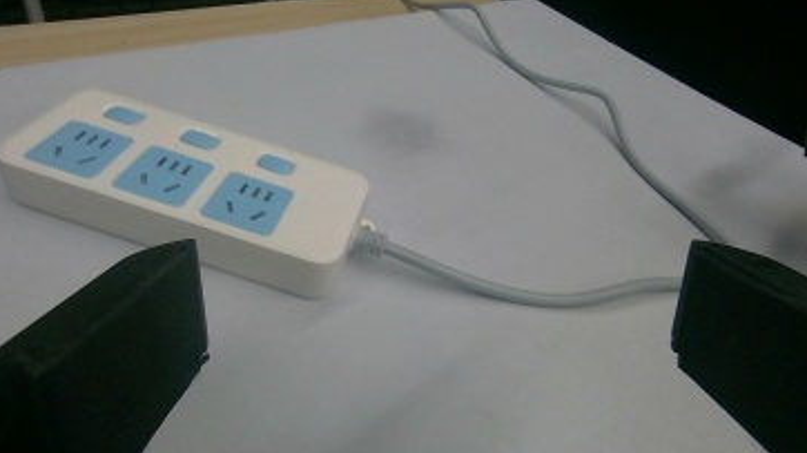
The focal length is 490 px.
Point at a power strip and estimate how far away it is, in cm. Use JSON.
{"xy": [132, 170], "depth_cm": 22.7}
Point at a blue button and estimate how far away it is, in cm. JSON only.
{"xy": [270, 161], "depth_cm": 25.5}
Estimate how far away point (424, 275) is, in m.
0.262
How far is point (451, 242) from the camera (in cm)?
28.6
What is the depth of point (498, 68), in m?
0.463
